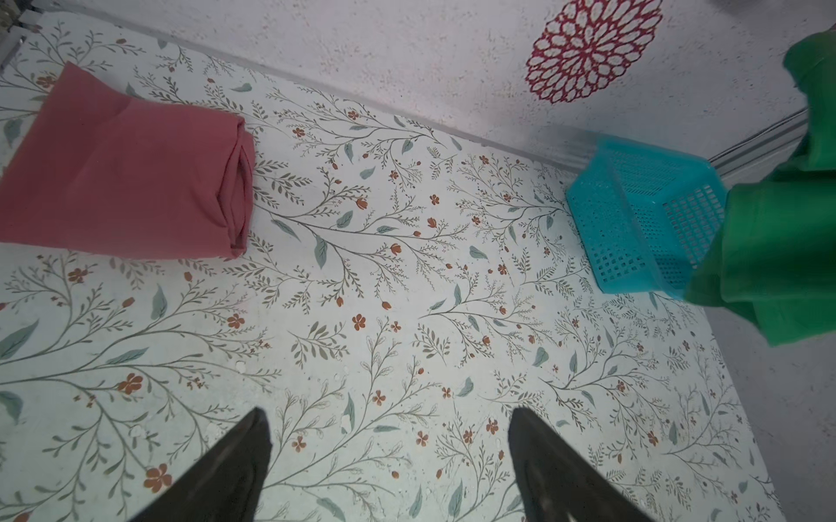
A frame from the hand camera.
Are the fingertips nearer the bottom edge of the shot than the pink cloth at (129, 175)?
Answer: Yes.
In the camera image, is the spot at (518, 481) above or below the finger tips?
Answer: Below.
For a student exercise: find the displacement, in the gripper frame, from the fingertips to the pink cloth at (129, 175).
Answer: 25.8 cm left, 2.8 cm up, 23.4 cm forward.
